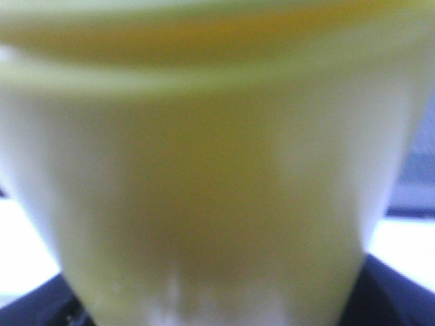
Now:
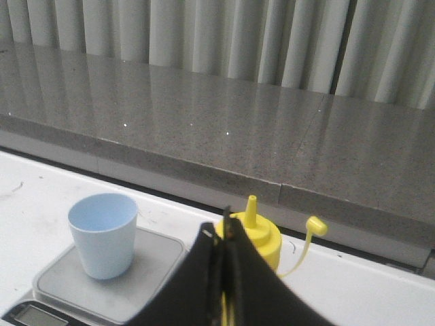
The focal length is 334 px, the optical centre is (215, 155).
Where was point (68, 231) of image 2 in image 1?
out of view
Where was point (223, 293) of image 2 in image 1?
on the gripper
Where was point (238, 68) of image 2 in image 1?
out of view
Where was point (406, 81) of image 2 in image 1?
out of view
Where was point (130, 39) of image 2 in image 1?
out of view
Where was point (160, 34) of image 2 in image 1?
out of view
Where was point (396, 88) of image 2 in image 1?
out of view
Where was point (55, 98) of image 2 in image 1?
out of view
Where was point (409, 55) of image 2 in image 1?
out of view
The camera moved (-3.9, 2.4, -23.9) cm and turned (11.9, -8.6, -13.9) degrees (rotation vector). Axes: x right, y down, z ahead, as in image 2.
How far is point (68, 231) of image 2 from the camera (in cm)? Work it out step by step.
In image 1: out of view, so can't triangulate
Estimated depth ≈ 52.8 cm
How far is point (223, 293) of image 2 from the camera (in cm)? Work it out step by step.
In image 1: it moves with the camera, so can't triangulate
Estimated depth ≈ 9.8 cm
